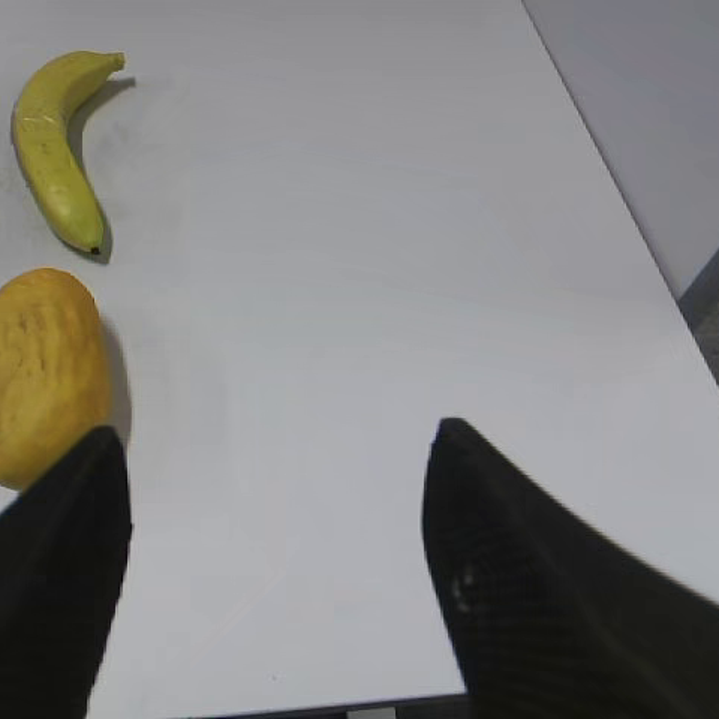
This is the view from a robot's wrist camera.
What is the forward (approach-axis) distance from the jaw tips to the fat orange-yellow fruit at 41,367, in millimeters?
200 mm ahead.
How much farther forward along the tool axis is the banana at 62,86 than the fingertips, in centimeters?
Close to 41.0 cm.
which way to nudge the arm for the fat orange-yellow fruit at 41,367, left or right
Going by the photo, left.
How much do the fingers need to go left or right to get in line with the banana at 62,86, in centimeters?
Just about 13.6 cm to the left.
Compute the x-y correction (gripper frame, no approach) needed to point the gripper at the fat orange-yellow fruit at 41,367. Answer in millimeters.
Move 106 mm to the left and 79 mm down.
